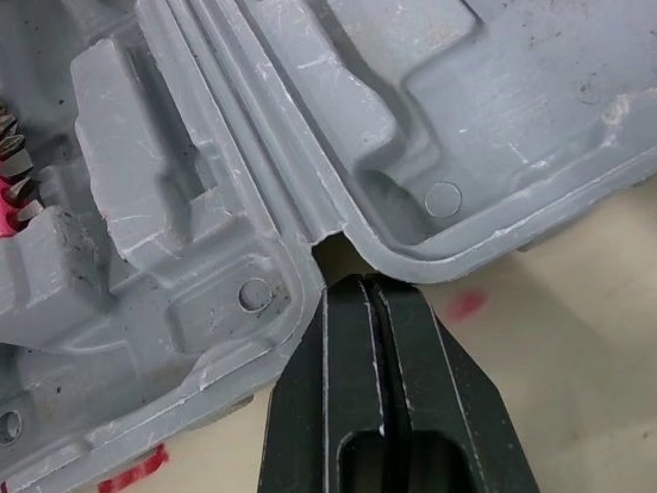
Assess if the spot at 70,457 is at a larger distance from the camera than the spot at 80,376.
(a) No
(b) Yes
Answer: (a)
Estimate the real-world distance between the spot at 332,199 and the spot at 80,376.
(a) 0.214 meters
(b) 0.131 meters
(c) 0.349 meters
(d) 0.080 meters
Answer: (d)
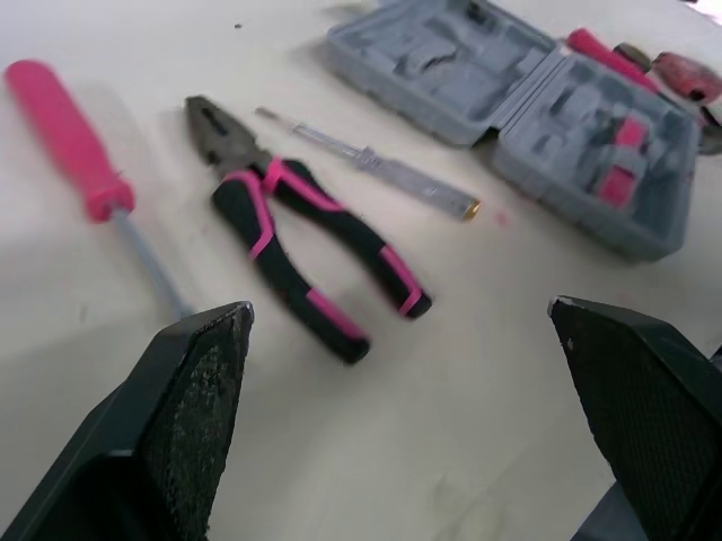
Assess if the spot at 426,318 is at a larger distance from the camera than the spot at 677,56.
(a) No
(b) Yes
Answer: (a)
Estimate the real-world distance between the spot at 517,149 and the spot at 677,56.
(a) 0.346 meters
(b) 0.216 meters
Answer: (a)
